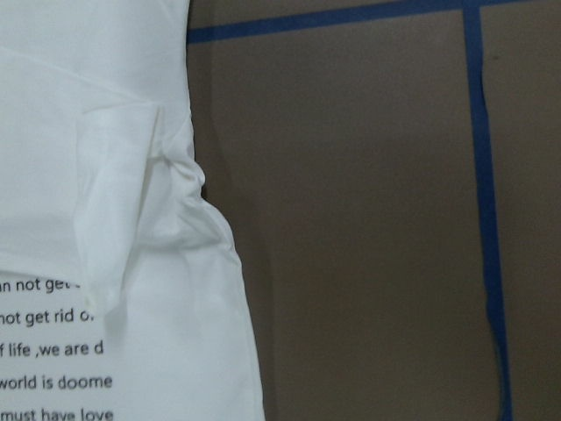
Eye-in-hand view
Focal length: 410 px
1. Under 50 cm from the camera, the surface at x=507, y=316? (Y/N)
Y
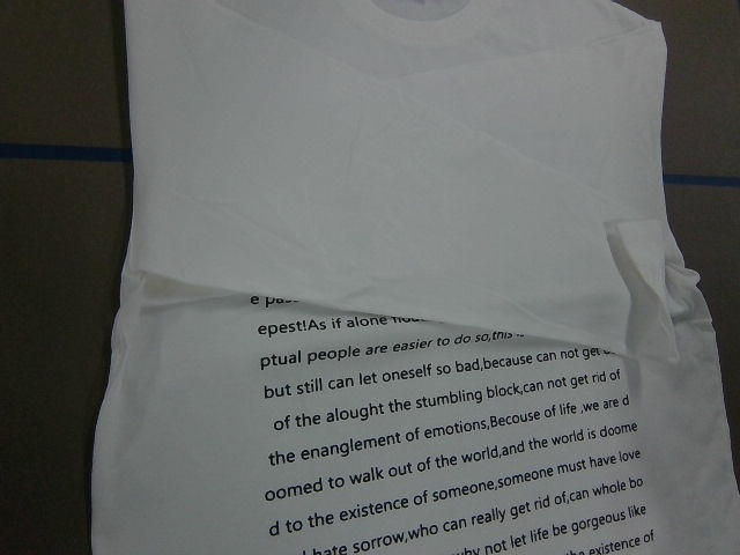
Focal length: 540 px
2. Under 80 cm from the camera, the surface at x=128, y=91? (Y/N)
Y
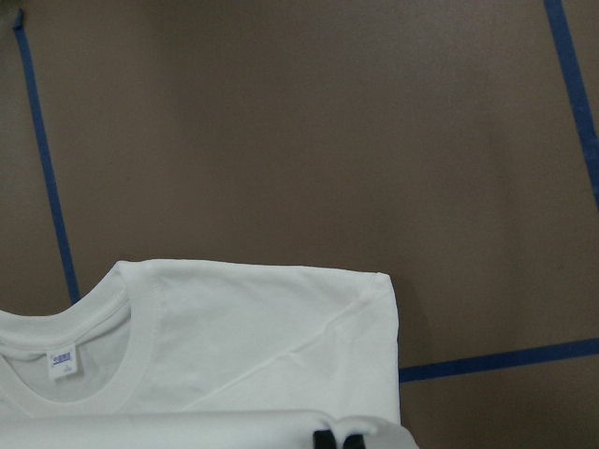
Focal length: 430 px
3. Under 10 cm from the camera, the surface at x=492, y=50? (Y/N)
N
